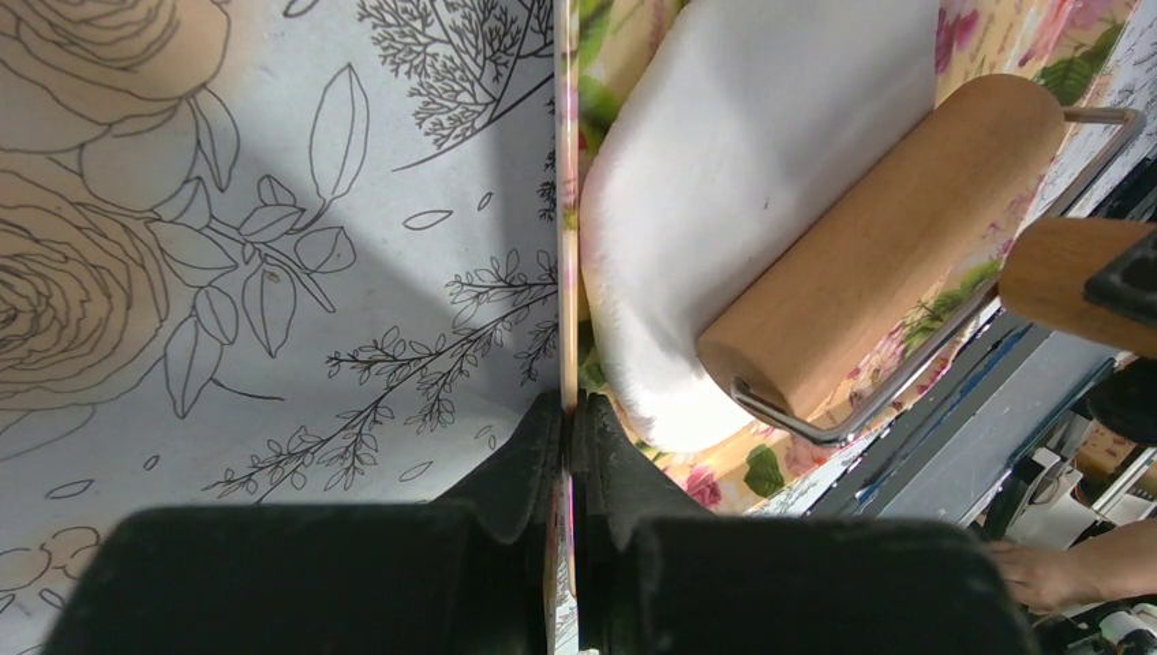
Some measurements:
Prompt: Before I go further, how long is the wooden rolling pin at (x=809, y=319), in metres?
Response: Around 0.106 m long.

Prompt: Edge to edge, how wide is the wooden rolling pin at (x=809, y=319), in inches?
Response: About 1.3 in.

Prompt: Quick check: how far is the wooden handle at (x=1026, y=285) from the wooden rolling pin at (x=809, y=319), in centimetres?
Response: Somewhere around 5.9 cm.

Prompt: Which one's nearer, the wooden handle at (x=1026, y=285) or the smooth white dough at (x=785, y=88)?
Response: Going with the smooth white dough.

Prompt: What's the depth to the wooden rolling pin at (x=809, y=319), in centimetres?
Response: The wooden rolling pin at (x=809, y=319) sits about 14.2 cm away.

